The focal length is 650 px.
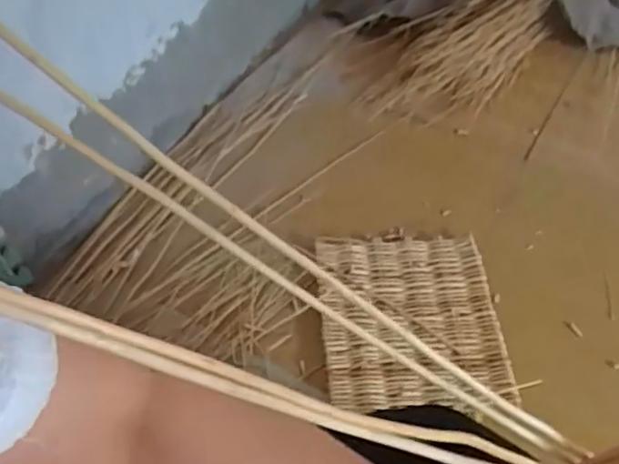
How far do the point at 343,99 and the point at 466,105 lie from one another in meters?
0.24

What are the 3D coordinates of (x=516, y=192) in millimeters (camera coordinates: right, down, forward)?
(374, -72, 1169)

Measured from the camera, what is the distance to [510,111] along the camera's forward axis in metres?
1.26

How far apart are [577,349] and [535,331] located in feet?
0.23

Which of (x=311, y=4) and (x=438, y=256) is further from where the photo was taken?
(x=311, y=4)

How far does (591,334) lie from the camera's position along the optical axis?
101.8cm

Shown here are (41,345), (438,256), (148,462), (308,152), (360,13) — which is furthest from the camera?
(360,13)

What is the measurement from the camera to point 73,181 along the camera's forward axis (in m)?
0.94

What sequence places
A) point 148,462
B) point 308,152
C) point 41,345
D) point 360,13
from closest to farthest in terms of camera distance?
1. point 41,345
2. point 148,462
3. point 308,152
4. point 360,13

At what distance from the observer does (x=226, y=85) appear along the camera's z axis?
124.6 cm

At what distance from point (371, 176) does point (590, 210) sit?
0.39m

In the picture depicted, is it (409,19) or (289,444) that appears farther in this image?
(409,19)

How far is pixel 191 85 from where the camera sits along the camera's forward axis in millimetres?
1177

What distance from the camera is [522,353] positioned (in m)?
1.04

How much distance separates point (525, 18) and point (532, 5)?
0.03 m

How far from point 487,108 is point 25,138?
0.84 metres

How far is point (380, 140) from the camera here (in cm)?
124.3

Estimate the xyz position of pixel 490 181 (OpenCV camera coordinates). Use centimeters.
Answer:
(35.2, -9.8, 126.0)

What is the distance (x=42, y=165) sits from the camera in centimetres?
91.8

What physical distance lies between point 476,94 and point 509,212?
262 mm

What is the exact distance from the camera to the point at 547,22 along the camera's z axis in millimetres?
1327

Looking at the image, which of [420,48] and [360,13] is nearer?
[420,48]

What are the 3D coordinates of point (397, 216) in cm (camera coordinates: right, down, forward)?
(17.3, -3.1, 127.6)
